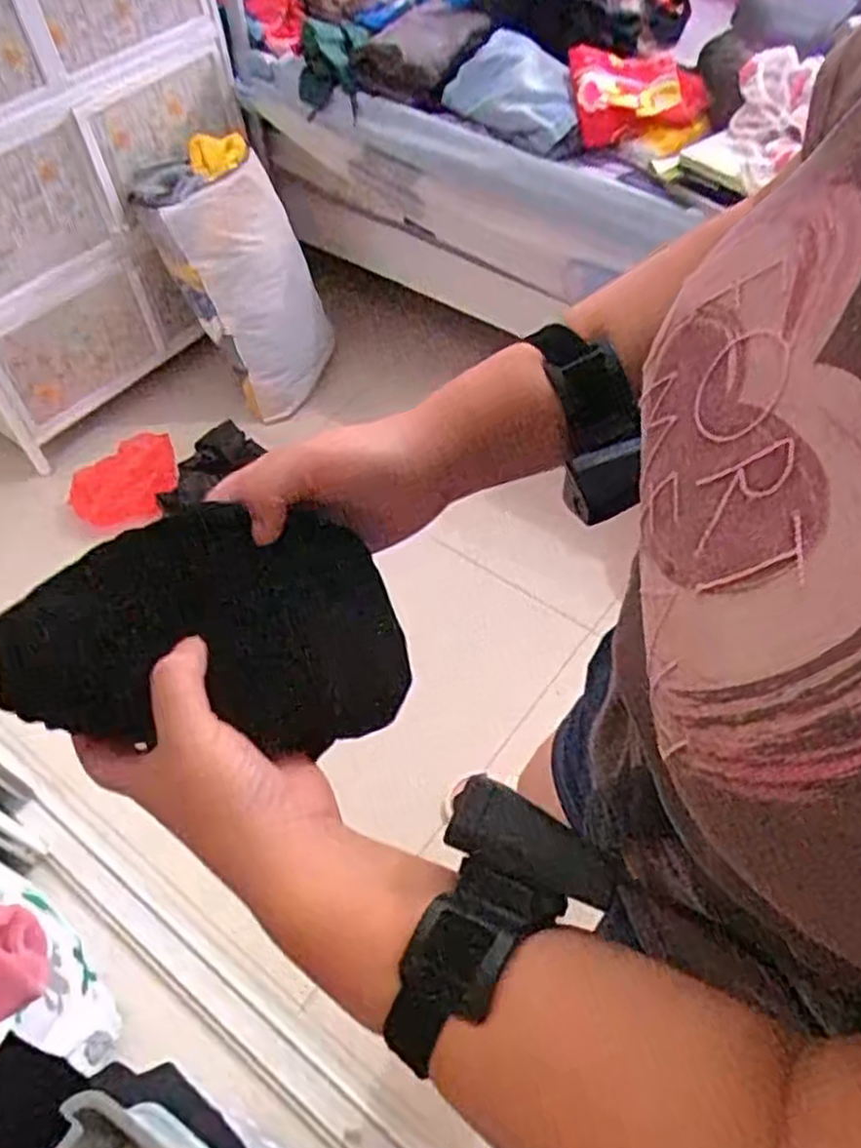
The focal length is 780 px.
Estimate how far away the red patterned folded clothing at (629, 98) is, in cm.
132.6
